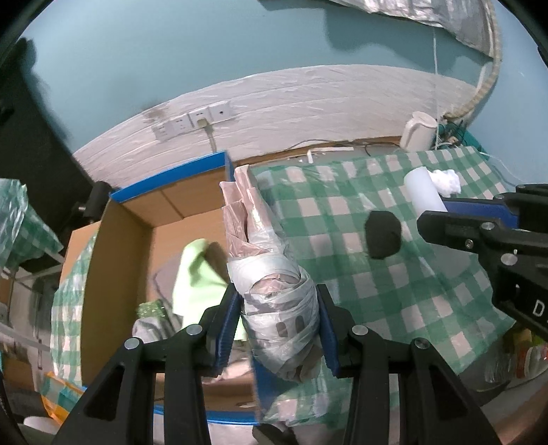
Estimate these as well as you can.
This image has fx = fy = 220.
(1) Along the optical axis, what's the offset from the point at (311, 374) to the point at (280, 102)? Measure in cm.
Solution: 65.5 cm.
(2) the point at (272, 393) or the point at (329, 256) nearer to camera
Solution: Should be the point at (272, 393).
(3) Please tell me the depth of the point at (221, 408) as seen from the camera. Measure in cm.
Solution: Close to 14.3 cm.
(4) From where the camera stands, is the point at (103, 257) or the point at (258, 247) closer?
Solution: The point at (258, 247) is closest.
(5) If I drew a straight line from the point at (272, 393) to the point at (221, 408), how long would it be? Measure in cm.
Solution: The distance is about 5.7 cm.
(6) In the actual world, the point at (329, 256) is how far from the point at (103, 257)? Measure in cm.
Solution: Straight line: 33.7 cm.
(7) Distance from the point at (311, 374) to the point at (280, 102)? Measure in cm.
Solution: About 85.9 cm.
